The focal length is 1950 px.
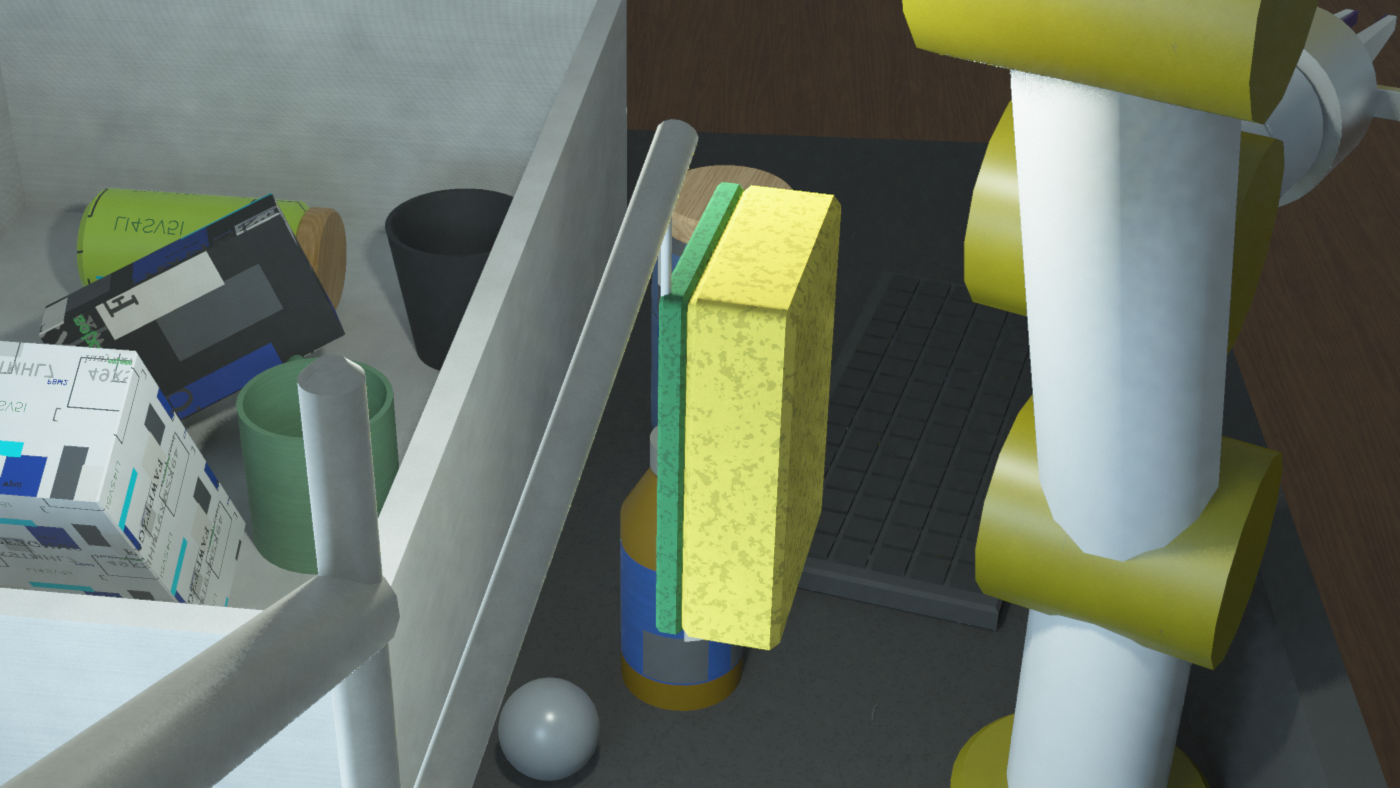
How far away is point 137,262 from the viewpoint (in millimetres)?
1022

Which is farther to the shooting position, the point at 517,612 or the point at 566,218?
the point at 566,218

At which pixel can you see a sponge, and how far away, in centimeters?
(744, 412), 41.9 centimeters

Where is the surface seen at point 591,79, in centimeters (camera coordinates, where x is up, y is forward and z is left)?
(16.6, 103.3, 5.7)

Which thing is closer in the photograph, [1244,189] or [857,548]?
[1244,189]

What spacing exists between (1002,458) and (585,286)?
1.381 feet

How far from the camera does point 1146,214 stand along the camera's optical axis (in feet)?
1.731

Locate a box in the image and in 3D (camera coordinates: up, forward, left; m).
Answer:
[206, 308], at (0.043, 0.981, 0.248)

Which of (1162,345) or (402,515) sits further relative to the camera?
(402,515)

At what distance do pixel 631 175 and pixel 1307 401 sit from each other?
1273 mm

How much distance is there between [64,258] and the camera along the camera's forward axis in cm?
119.8

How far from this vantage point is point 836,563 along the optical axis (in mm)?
936

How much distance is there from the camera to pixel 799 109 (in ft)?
9.825

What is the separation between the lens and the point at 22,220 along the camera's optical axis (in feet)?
4.063

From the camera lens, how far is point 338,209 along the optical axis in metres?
1.227

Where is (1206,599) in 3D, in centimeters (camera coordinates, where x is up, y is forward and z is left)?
(-7.0, 66.2, -17.2)

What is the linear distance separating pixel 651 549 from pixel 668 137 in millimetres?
445

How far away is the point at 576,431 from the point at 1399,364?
2.226m

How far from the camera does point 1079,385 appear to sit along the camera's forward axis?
23.58 inches
